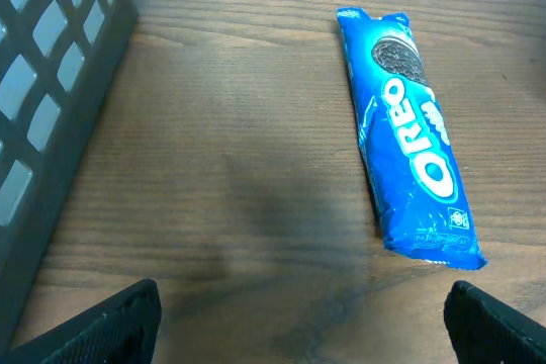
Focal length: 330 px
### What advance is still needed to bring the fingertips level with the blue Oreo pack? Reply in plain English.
4.4 in along the approach axis.

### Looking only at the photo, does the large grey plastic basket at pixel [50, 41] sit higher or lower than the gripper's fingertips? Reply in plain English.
The large grey plastic basket at pixel [50, 41] is higher in the photo.

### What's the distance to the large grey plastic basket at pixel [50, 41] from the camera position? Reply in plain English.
The large grey plastic basket sits about 5.7 in away.

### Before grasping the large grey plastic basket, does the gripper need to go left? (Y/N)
Y

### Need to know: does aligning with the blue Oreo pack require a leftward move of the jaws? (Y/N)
N

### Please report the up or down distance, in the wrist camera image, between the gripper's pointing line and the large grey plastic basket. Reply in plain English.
2.5 in up in the wrist view.

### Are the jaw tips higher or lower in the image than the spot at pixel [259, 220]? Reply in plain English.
In the image, the jaw tips appear lower than the spot at pixel [259, 220].

